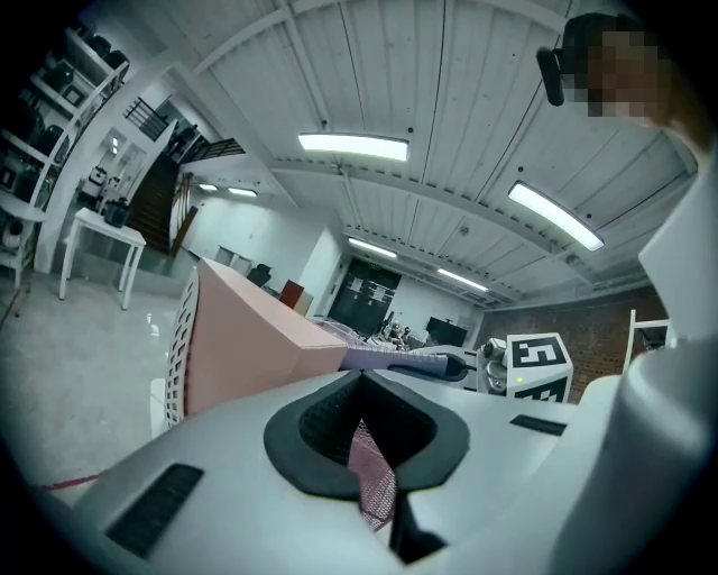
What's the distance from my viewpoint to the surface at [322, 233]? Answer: 3.421 m
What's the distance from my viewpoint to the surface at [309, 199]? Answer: 3.512 m
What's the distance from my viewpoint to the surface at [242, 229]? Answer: 3.665 m
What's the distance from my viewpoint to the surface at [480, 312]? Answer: 4.315 m
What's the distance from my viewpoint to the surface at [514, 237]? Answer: 1.733 m
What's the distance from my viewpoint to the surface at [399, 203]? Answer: 2.602 m
